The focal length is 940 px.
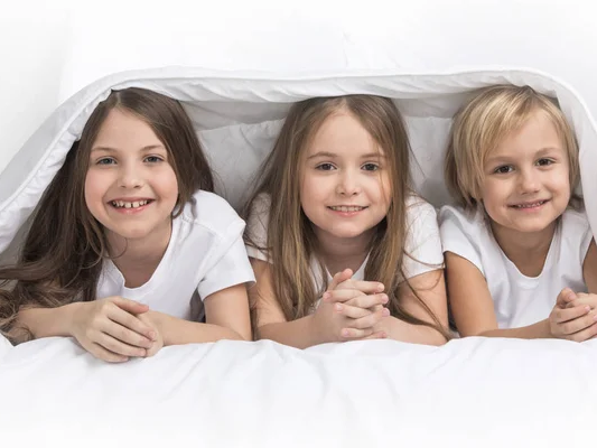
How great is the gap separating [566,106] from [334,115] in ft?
1.18

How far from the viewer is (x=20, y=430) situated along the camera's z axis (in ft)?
3.44

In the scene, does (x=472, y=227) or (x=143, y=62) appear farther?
(x=143, y=62)

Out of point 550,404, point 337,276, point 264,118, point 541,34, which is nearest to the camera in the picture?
point 550,404

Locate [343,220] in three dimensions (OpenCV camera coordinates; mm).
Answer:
(70, -6, 1456)

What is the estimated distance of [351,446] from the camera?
3.32 ft

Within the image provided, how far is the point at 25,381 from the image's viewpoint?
111 cm

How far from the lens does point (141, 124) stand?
1433 mm

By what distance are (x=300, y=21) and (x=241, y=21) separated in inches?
5.1

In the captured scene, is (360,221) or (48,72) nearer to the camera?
(360,221)

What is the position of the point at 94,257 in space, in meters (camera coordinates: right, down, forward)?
(-0.33, 0.05, 1.53)

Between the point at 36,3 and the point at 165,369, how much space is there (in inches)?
51.5

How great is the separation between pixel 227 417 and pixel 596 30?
4.18 ft

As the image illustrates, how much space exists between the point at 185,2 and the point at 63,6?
306 mm

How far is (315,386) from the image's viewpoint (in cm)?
109

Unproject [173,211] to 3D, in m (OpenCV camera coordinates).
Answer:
(-0.20, -0.02, 1.51)

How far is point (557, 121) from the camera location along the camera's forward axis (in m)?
1.47

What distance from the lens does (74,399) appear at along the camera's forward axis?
1085mm

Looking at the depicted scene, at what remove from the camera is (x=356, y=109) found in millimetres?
1476

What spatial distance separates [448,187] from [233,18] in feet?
2.27

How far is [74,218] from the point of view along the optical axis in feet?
4.93

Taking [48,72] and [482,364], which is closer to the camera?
[482,364]

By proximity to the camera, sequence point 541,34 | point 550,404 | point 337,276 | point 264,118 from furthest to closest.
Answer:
1. point 541,34
2. point 264,118
3. point 337,276
4. point 550,404
